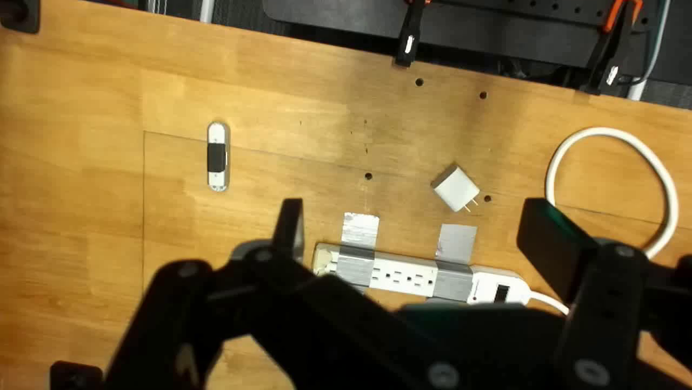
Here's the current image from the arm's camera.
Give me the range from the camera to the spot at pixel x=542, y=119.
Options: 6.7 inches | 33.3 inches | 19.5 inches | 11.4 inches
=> 19.5 inches
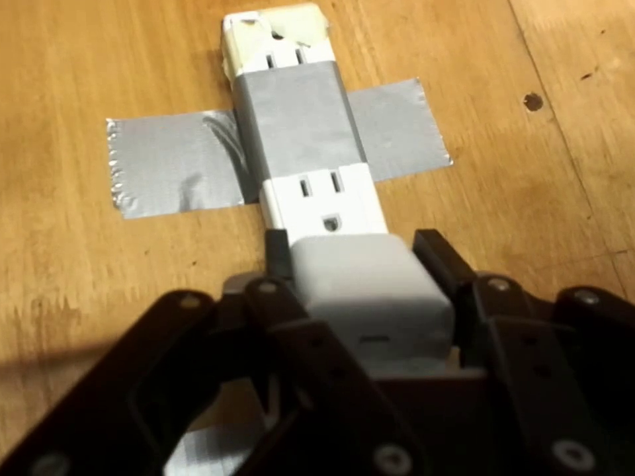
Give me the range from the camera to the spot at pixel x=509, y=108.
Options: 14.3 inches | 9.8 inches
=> 9.8 inches
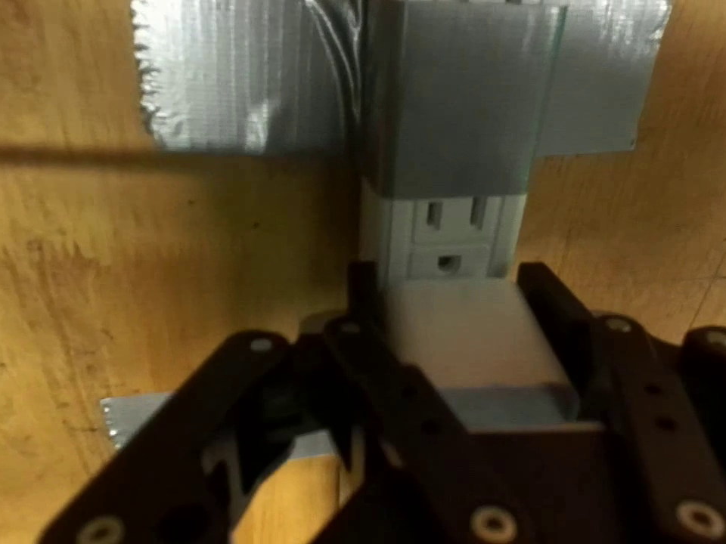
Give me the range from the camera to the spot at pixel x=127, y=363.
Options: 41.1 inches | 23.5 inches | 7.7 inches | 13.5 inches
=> 7.7 inches
